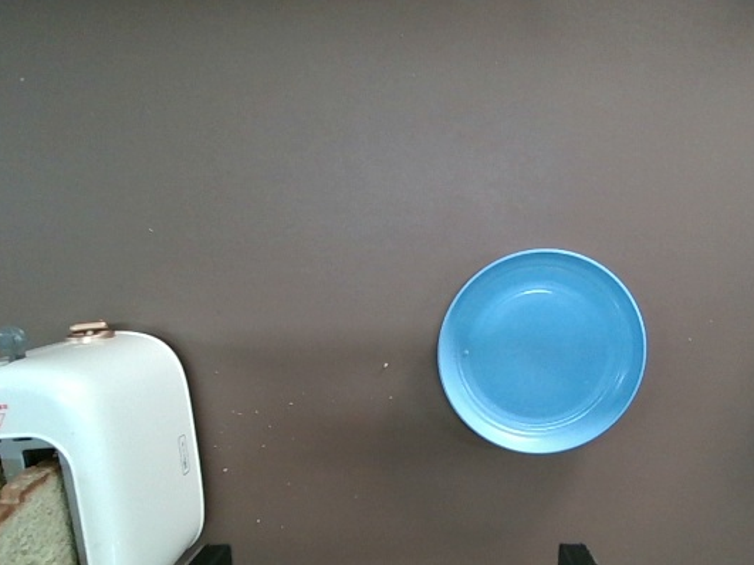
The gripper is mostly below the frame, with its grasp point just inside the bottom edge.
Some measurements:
Operator: Relative to my fingertips, how far to the side is the toaster? (Unit: centimetres) Round it. Format: JSON Positive means left.
Robot: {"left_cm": 23}
Operator: Must the jaws be moved left so they line up with the blue plate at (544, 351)? Format: JSON
Robot: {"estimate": false}
Operator: Tool tip moves 18 centimeters along its heading. Still short of the blue plate afterwards? Format: JSON
Robot: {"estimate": true}
